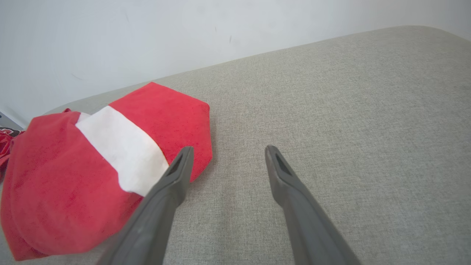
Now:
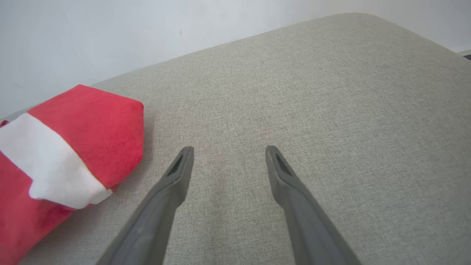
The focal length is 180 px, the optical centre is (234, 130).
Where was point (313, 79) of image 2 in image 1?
[385, 95]
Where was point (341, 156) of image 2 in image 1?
[424, 181]
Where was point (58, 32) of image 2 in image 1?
[118, 31]
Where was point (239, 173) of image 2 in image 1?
[310, 186]
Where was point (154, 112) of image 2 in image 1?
[214, 115]
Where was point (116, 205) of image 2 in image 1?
[183, 202]
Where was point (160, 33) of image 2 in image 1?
[210, 37]
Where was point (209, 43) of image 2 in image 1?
[256, 48]
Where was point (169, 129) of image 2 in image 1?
[232, 133]
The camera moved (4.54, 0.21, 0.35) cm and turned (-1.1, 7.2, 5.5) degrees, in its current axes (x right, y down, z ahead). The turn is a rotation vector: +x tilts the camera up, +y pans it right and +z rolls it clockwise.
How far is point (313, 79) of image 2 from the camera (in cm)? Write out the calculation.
Match in image 1: (385, 95)
Lens distortion: too large to triangulate
Estimated depth ≈ 21.4 cm
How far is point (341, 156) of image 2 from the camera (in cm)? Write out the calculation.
Match in image 1: (424, 181)
Lens distortion: too large to triangulate
Estimated depth ≈ 14.9 cm
